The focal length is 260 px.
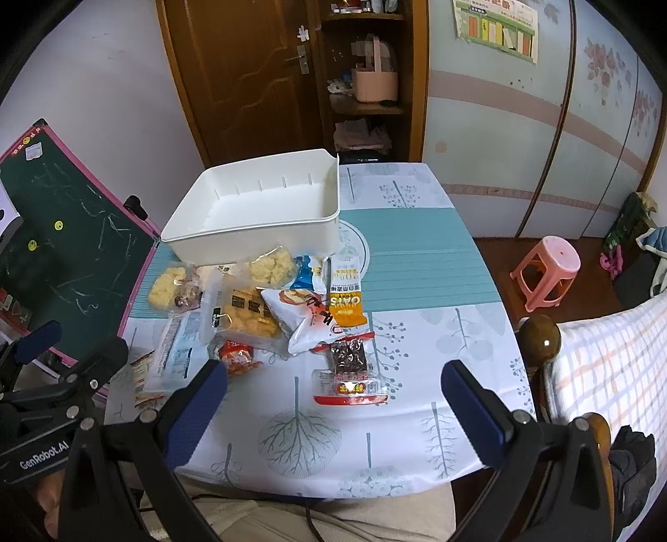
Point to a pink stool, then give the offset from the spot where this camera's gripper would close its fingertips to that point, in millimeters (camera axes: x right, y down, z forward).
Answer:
(546,272), offset (942, -102, 709)

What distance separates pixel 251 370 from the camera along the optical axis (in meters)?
0.306

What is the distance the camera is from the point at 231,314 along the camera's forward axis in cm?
28.1

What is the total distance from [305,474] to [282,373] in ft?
0.424

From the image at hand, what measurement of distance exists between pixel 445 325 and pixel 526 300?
109.0 centimetres

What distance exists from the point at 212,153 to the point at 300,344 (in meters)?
1.724

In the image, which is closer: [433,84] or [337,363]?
[337,363]

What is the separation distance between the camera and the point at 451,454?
0.218 m

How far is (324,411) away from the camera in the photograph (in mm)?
269

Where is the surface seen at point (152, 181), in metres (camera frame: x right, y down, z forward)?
(-0.929, -0.536, 0.976)

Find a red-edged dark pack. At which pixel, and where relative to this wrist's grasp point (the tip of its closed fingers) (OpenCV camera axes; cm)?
(350, 372), offset (1.8, 6.2, 15.3)

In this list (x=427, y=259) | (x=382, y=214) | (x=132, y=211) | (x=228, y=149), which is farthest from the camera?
(x=228, y=149)

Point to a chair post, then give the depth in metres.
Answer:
(537,333), 0.389 metres

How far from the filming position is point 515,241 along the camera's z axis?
1271mm

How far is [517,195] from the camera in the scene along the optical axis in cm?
103.0

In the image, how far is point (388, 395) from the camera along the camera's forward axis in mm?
274

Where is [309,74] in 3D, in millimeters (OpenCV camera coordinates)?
(-137, -1201, 1061)

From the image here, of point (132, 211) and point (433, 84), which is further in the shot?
point (433, 84)

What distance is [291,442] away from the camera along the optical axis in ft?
0.813

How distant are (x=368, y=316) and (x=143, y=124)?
4.561 ft
